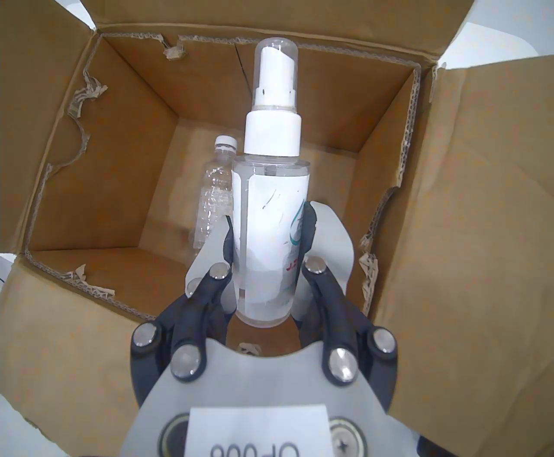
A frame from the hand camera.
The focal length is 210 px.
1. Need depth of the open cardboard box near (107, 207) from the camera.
25.1 cm
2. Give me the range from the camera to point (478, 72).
11.3 cm
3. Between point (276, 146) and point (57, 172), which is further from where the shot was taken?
Point (57, 172)
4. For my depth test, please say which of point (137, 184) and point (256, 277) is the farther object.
Point (137, 184)
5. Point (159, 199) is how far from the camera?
32.2 cm
